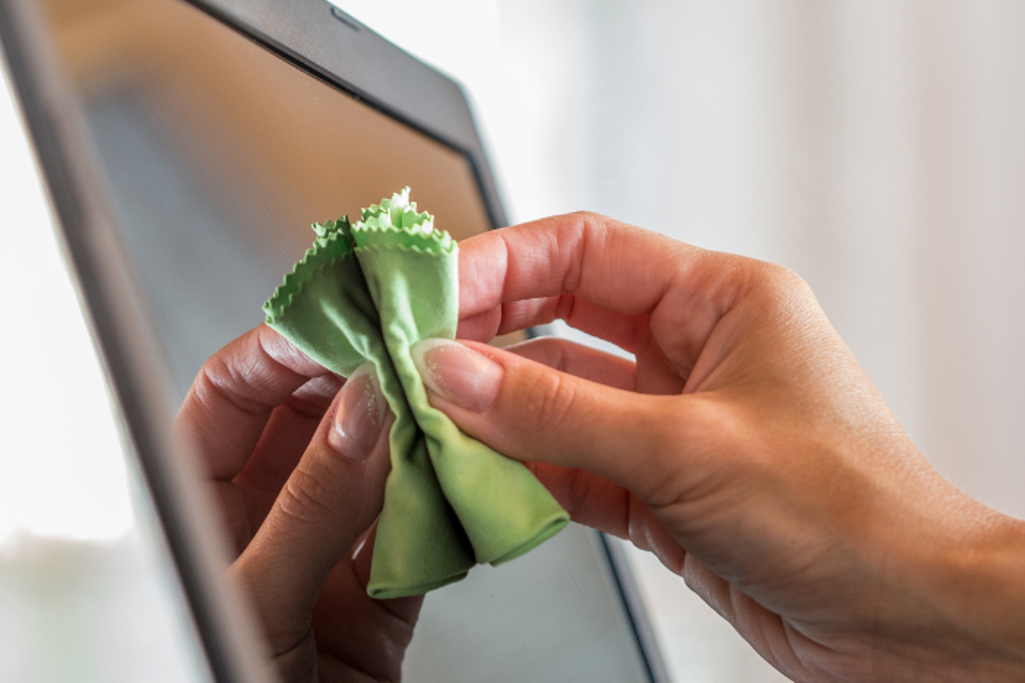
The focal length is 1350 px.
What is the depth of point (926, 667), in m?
0.398
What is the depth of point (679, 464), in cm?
36.0
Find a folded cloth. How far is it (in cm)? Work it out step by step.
Location: (427, 446)
Edges: (345, 218), (473, 563)
Apparent span = sqrt((473 - 345)^2 + (563 - 218)^2) = 368 px
True span: about 9.0 cm
Distance = focal length * true span / apparent span = 1350 * 9.0 / 368 = 33.0 cm
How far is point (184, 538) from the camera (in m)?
0.246
